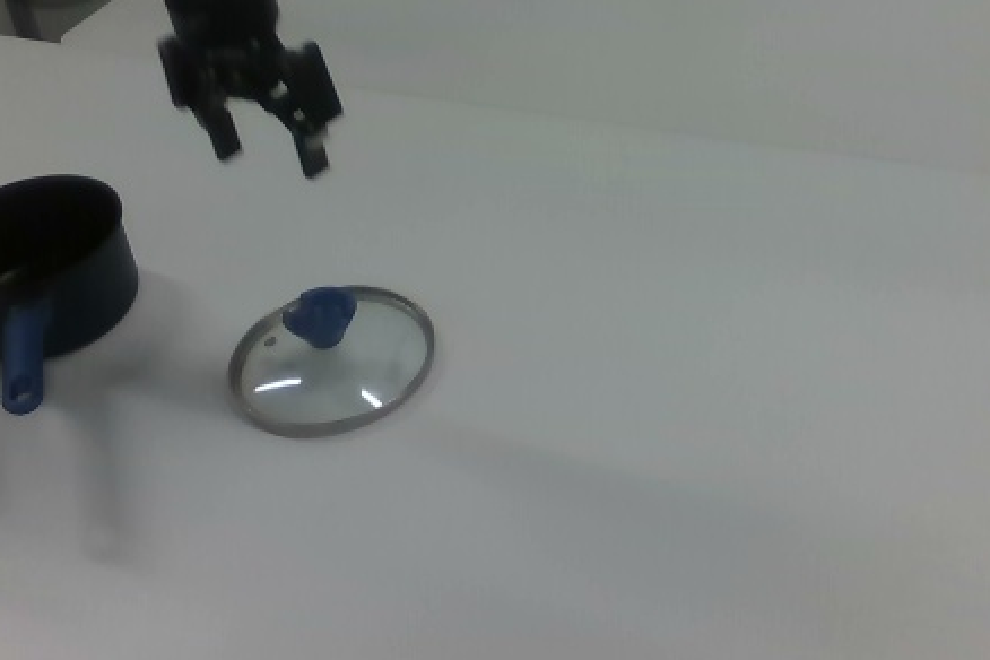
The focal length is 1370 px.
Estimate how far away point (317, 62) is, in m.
0.95
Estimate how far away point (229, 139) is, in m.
1.05
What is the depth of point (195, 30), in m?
0.94
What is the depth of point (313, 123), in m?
0.95
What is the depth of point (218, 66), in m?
0.98
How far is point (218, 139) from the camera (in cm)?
103.8
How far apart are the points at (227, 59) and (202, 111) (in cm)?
6.6
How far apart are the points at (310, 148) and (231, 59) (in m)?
0.08
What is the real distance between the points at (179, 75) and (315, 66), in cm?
13.0
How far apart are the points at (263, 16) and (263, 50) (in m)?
0.02
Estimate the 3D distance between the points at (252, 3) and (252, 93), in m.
0.07
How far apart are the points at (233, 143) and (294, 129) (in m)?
0.10
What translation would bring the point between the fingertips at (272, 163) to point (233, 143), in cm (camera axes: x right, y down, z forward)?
-3.3, -1.6, 2.4
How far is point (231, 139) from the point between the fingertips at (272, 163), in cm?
4.5
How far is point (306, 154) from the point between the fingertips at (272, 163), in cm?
5.5
